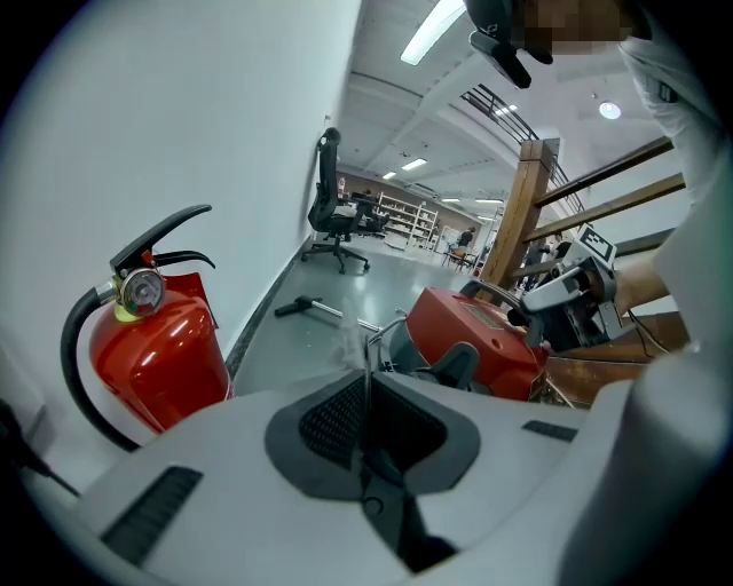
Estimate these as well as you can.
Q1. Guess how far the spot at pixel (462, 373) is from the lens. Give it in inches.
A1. 5 inches

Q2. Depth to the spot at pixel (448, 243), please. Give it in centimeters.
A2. 478 centimeters

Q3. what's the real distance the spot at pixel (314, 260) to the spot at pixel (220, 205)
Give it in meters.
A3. 1.35 meters

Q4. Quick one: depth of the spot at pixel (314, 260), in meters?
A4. 1.61 meters

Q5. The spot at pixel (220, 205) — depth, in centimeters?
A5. 28 centimeters

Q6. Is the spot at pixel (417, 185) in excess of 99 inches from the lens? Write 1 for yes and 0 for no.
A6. 1

